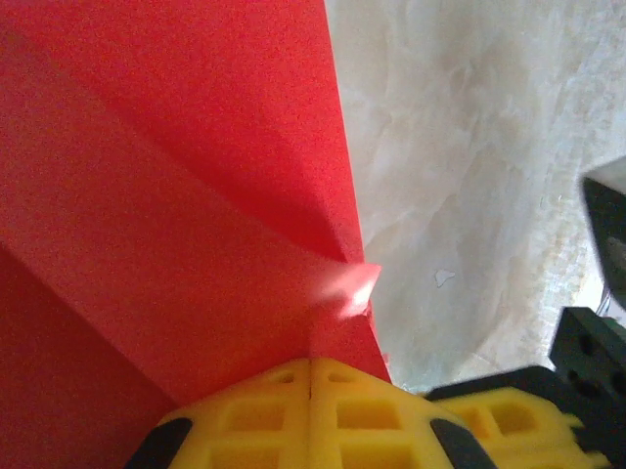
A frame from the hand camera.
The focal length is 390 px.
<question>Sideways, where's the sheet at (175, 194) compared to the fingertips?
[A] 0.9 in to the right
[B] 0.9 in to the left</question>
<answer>[B] 0.9 in to the left</answer>
